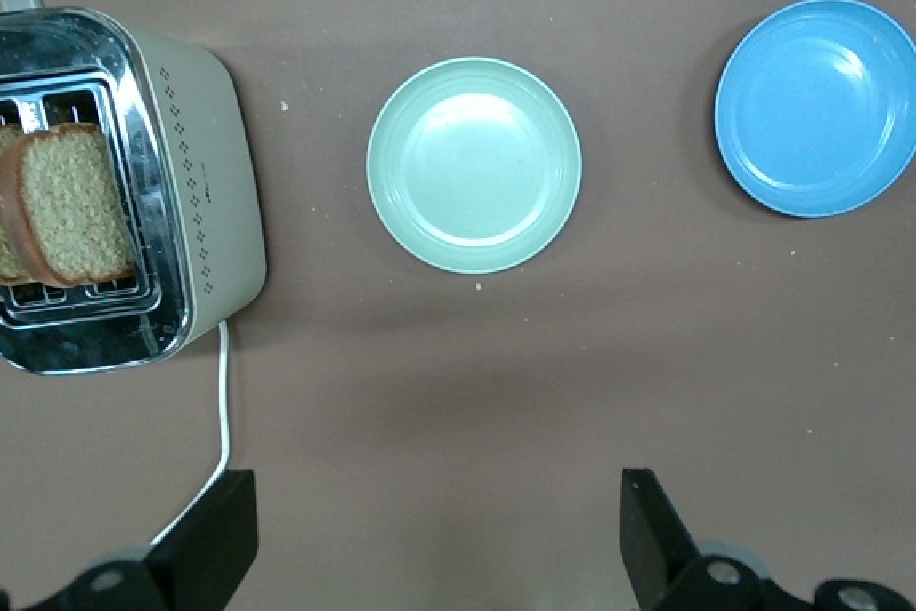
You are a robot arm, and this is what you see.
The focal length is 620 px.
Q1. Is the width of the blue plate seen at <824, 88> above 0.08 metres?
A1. Yep.

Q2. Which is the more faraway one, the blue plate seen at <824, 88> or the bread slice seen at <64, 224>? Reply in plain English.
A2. The blue plate.

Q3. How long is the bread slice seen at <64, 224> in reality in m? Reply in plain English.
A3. Best guess, 0.100 metres.

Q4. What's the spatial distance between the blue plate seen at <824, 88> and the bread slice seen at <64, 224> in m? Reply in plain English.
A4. Roughly 0.632 metres in a straight line.

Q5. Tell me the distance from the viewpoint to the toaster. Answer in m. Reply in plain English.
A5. Approximately 0.403 metres.

